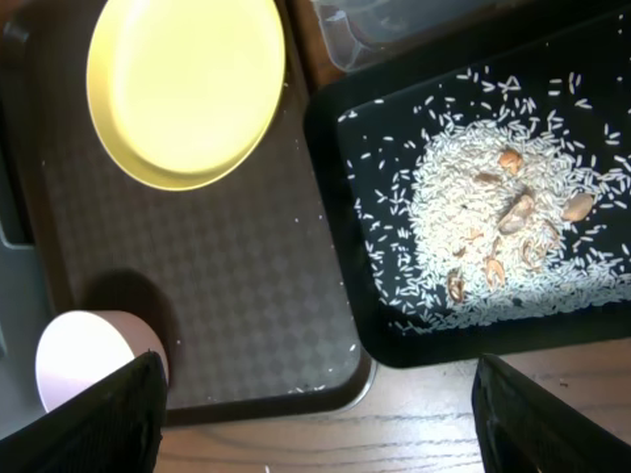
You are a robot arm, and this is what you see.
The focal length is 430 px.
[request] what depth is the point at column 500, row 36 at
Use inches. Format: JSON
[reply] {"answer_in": 10.2}
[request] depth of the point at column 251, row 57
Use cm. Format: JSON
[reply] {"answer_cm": 32.0}
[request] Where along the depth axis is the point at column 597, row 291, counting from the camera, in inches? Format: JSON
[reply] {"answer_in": 10.2}
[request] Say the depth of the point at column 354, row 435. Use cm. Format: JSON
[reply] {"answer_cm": 32.5}
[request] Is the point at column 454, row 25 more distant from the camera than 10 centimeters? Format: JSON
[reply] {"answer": true}
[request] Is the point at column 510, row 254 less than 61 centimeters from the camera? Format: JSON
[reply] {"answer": true}
